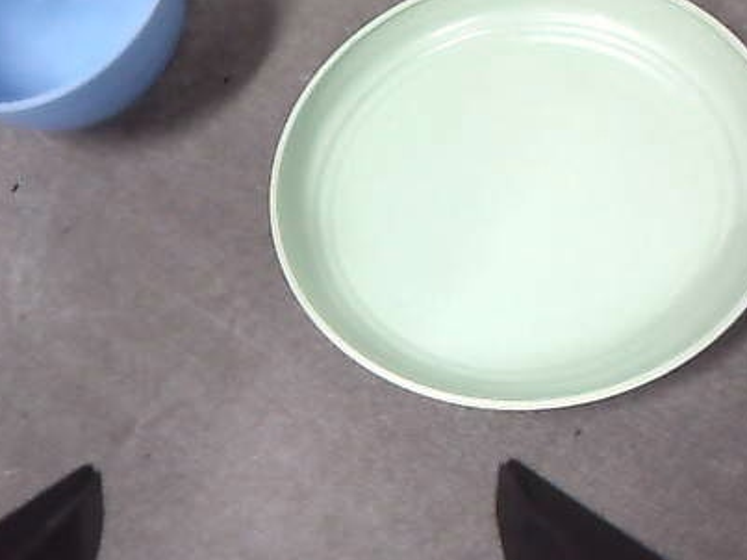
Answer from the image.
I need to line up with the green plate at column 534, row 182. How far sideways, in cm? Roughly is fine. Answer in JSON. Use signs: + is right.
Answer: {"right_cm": 10}
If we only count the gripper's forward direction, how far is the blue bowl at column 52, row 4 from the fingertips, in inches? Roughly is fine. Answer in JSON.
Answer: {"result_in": 15}
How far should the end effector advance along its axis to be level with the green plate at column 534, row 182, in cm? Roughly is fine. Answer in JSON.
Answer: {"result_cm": 24}
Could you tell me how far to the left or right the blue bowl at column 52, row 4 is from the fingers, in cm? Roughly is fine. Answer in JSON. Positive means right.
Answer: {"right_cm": -13}
